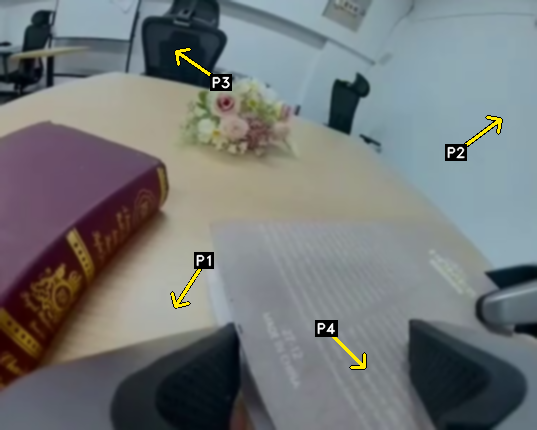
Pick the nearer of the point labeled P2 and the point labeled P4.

point labeled P4

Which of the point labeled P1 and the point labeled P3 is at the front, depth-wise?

point labeled P1

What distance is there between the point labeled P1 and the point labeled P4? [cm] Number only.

10.6

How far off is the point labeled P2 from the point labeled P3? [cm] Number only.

197.9

